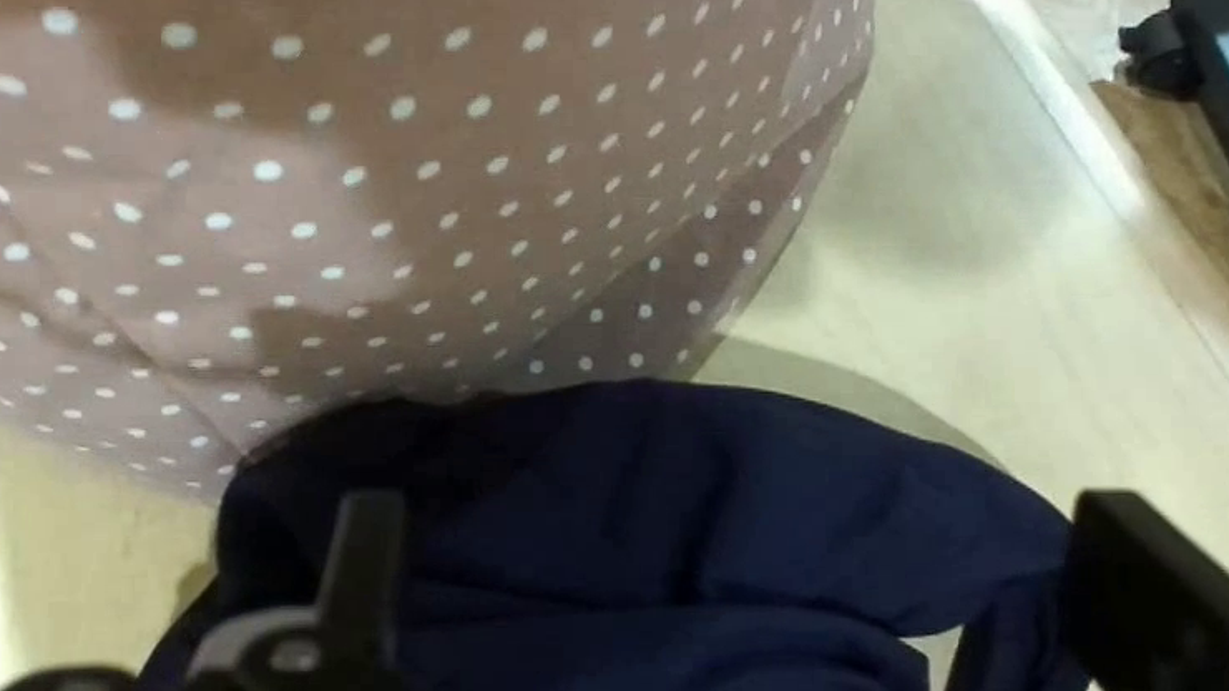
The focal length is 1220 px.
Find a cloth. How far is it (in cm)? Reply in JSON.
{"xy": [695, 545], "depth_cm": 30.7}
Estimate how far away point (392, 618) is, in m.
0.130
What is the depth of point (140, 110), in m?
0.193
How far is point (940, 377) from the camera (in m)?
0.401
